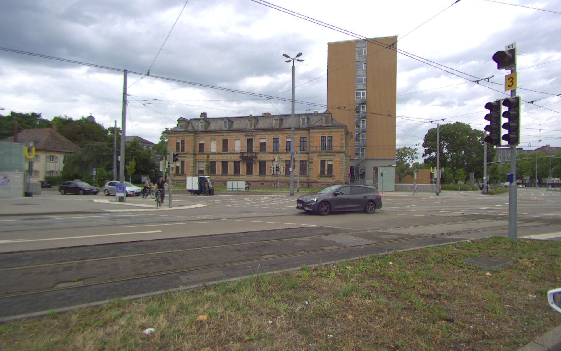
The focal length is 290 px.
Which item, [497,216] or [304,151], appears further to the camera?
[304,151]

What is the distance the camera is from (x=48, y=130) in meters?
65.3

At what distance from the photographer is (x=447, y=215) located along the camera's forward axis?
13.0m

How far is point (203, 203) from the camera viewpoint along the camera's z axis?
18.9 metres

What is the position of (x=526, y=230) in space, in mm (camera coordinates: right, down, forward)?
(7671, 1590, 9052)

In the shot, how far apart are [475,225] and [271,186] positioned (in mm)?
41187

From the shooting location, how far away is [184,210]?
553 inches

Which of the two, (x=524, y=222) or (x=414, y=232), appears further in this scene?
(x=524, y=222)

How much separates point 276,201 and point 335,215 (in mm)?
8258

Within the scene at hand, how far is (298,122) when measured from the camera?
53.3 meters

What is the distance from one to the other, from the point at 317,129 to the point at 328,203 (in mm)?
38933

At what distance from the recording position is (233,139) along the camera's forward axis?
5638 centimetres

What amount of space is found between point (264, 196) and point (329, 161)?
93.2ft

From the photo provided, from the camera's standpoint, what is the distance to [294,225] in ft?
30.2

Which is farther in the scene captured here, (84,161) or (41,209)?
(84,161)

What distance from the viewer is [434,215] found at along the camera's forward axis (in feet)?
42.0

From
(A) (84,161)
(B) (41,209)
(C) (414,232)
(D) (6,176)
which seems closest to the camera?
(C) (414,232)

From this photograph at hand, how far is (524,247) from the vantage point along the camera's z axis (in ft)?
20.0

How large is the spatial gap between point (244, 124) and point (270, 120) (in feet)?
16.4

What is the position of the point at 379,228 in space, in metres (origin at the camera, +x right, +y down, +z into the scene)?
(3.10, 1.55, 9.20)

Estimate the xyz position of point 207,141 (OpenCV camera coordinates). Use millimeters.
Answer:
(-15036, -6906, 57584)

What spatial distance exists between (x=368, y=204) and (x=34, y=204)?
17.3m

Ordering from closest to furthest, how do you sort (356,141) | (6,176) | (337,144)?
1. (6,176)
2. (337,144)
3. (356,141)
